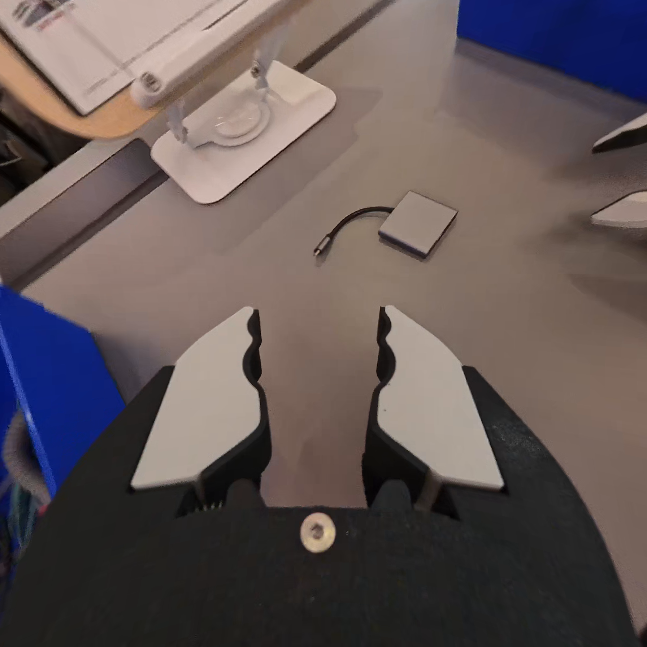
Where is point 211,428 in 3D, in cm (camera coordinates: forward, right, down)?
(7.0, -2.8, 2.6)

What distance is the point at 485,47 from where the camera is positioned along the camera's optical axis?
36.2 cm

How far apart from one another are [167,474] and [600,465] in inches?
10.44

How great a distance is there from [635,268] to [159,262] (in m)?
0.45

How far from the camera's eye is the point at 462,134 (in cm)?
32.0

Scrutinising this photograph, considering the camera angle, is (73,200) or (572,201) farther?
(73,200)

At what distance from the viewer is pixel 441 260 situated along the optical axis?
0.27 meters

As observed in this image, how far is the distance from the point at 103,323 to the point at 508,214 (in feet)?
1.40

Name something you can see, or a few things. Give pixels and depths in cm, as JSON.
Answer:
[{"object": "hub", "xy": [418, 222], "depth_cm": 27.8}]

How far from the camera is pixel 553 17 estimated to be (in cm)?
29.6

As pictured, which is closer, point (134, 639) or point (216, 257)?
point (134, 639)

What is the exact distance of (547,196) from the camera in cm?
27.5

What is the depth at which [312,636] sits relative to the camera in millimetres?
38

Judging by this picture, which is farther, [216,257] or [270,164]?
[270,164]

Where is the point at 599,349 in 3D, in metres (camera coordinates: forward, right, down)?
(0.220, 0.208, 0.020)

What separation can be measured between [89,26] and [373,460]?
1.067 feet

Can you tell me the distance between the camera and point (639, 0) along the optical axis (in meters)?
0.25

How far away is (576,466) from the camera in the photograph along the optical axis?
0.20 m
